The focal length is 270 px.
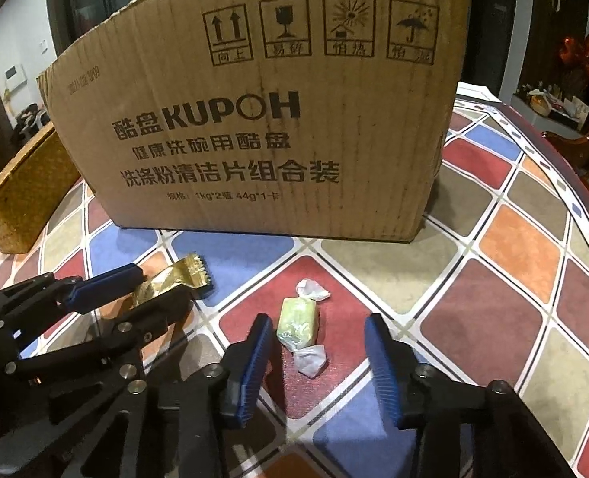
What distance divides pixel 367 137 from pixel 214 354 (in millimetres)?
127

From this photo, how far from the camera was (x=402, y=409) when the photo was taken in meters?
0.060

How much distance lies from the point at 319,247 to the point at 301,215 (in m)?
0.025

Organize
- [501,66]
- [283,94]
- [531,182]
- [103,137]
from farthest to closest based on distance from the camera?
[501,66] → [531,182] → [103,137] → [283,94]

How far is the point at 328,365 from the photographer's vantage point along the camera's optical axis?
11.6 centimetres

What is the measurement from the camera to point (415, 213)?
131mm

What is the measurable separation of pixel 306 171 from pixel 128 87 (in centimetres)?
9.9

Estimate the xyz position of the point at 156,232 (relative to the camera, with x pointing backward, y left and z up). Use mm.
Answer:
(-188, 107, 5)

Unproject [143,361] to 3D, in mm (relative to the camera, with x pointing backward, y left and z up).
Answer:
(-124, 89, -69)

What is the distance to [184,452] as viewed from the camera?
44 millimetres

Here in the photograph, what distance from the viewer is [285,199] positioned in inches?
5.53

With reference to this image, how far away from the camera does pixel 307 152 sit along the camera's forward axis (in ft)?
0.371

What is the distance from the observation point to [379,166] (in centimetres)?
11.3

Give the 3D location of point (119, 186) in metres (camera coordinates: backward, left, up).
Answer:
(-0.151, 0.120, 0.036)

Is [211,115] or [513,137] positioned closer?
[211,115]

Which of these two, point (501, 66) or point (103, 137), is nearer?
point (103, 137)

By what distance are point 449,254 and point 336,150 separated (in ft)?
0.324

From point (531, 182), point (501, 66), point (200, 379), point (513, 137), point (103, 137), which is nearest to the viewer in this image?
point (200, 379)

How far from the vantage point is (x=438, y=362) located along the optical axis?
0.107 m

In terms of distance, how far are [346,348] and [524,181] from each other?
23.9 centimetres

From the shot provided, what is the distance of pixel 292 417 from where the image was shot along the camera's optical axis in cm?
10.2

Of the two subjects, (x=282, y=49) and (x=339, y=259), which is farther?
(x=339, y=259)

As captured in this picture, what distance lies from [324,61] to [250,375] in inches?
4.34
